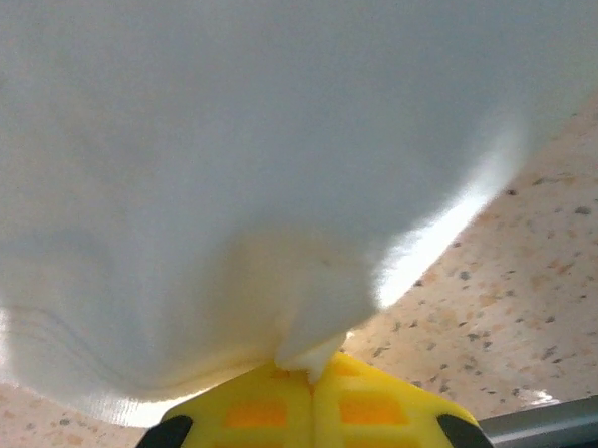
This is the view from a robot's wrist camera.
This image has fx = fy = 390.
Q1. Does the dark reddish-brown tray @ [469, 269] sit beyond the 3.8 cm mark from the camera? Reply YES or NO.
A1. no dark reddish-brown tray in this image

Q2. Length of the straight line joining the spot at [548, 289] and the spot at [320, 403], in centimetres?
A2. ~6.1 cm

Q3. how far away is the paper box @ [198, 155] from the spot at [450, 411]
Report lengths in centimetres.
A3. not found

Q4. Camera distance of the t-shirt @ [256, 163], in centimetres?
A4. ~7.4 cm

